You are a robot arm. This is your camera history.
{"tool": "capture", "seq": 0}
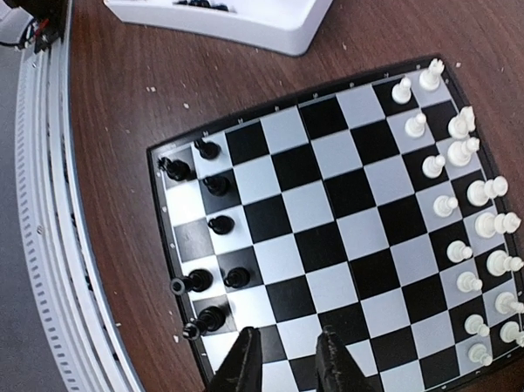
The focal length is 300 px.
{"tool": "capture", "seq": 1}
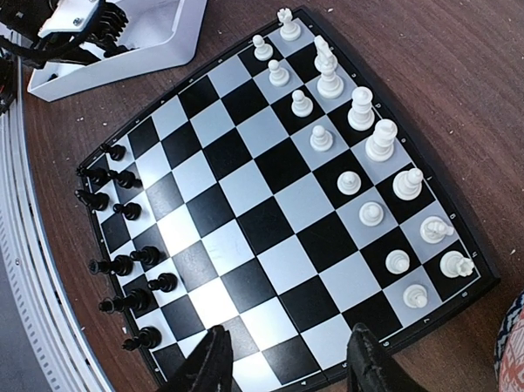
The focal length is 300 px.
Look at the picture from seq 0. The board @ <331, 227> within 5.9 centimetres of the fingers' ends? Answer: no
